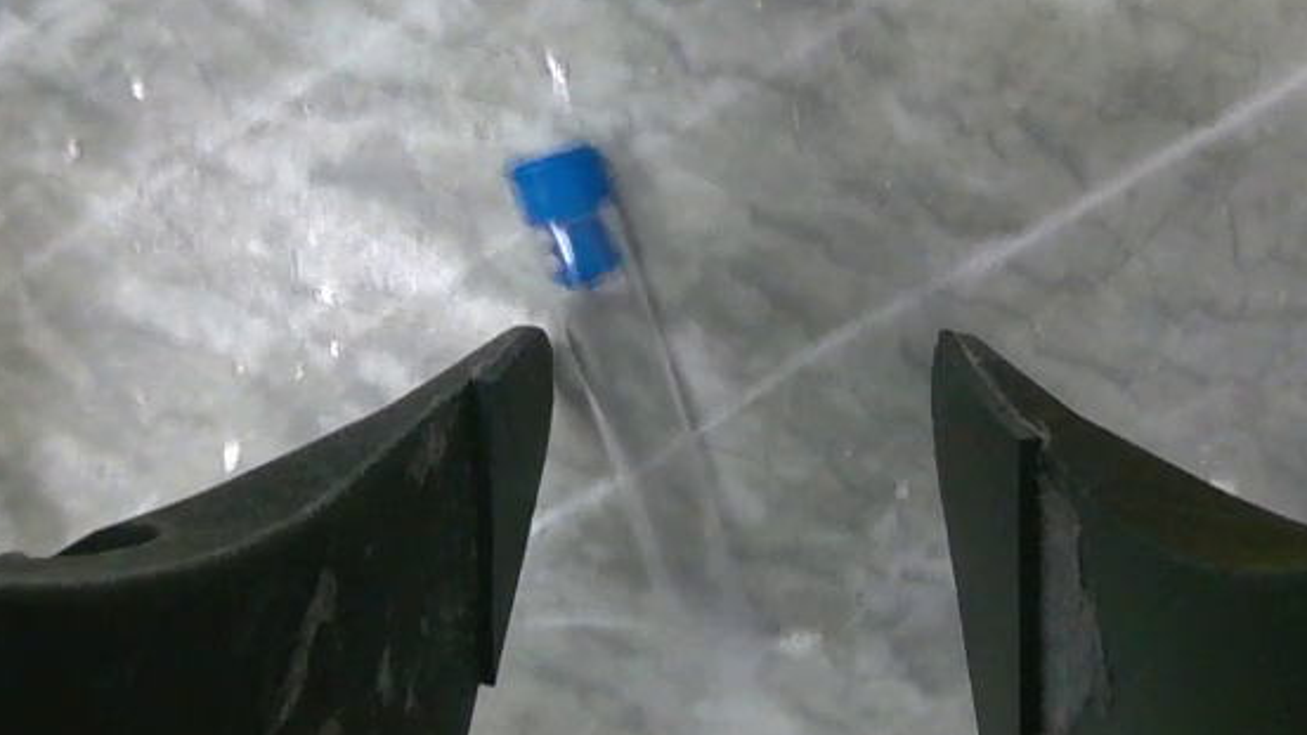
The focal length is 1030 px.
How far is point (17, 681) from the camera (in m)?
0.049
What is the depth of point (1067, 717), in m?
0.081
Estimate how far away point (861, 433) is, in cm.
15.5
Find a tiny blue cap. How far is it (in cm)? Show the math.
Pixel: (563, 185)
Endpoints: (552, 154), (592, 287)
Size in pixels = √((592 − 552)² + (287 − 154)²) = 139 px
Actual size ≈ 2.0 cm
Depth = focal length × actual size / size in pixels = 1030 × 2.0 / 139 = 14.8 cm
